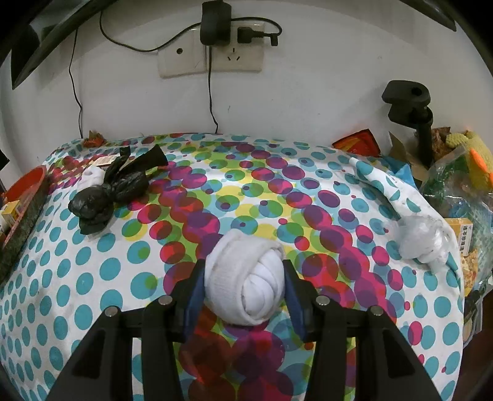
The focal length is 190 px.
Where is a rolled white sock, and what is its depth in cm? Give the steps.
Pixel: (246, 278)
Edge pixels: (204, 276), (284, 278)
Size in pixels = sqrt((284 - 204)**2 + (278 - 276)**2) = 80 px
True size ~ 4.3 cm
Distance = focal length * true size / size in pixels = 190 * 4.3 / 80 = 10.2 cm
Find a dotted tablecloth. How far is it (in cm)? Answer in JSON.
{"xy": [92, 278], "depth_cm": 12.7}
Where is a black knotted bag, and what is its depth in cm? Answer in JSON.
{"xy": [108, 194], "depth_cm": 16.6}
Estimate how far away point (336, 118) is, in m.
0.255
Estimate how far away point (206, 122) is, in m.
0.301
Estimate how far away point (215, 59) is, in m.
0.211
